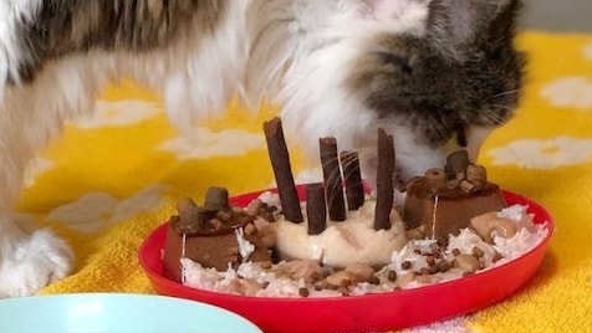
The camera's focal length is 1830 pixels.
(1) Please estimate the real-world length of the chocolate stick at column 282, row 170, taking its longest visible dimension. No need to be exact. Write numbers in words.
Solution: five centimetres
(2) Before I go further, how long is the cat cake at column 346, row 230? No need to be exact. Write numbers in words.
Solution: eighteen centimetres
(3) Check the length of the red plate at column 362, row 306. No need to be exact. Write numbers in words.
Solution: seventeen centimetres
